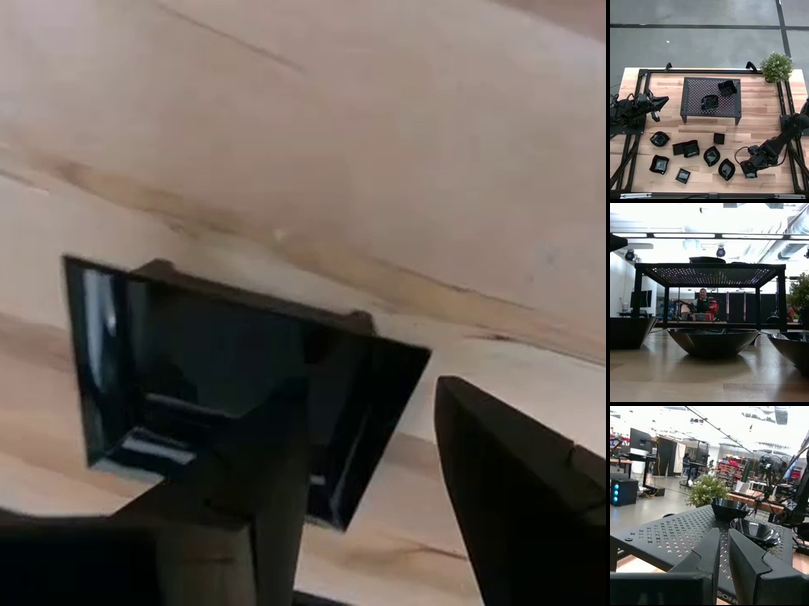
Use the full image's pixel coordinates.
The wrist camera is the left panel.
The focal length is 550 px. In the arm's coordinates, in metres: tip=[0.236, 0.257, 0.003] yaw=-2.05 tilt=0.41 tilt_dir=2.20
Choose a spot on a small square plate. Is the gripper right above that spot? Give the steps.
Small square plate: pixel (230, 391)
Going straight down, the gripper lands at: (383, 389)
Offset right in the image ≈ -0.032 m
Offset up in the image ≈ -0.005 m
Image right, in the arm's axes = (cos(yaw), sin(yaw)) = (cos(-2.05), sin(-2.05)) = (-0.461, -0.887)
Image up, in the arm's axes = (-sin(yaw), cos(yaw)) = (0.887, -0.461)
Move = offset right * image right + offset up * image up = -0.032 * (-0.461, -0.887) + (-0.005) * (0.887, -0.461) = (0.010, 0.031) m
Target = tip + move = (0.236, 0.257) + (0.010, 0.031) = (0.246, 0.288) m
Distance to move = sqrt(0.010^2 + 0.031^2) = 0.033 m
Lined up (within 0.02 m)? 0.033 >= 0.02, so no
